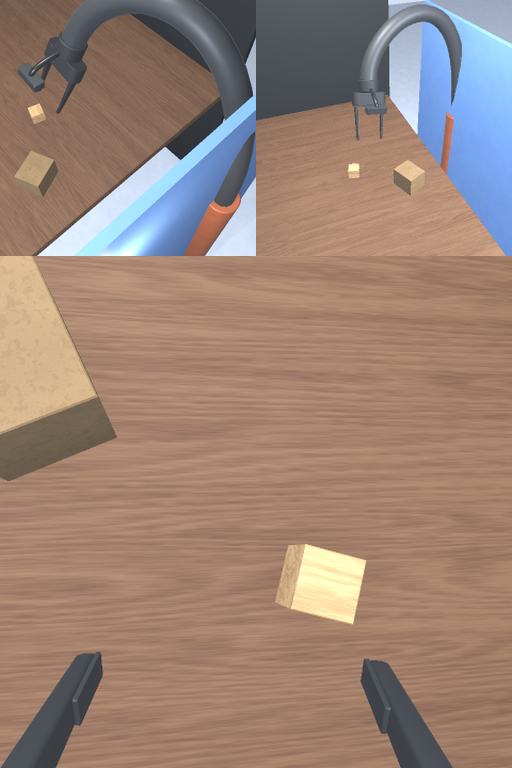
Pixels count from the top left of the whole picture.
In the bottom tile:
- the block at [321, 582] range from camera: 0.23 m
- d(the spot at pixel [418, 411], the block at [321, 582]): 0.15 m
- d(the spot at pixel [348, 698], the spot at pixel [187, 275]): 0.30 m
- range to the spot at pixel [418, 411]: 0.30 m
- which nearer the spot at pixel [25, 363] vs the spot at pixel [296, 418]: the spot at pixel [25, 363]
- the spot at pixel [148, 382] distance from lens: 0.26 m
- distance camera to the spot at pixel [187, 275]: 0.27 m
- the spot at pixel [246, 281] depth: 0.28 m
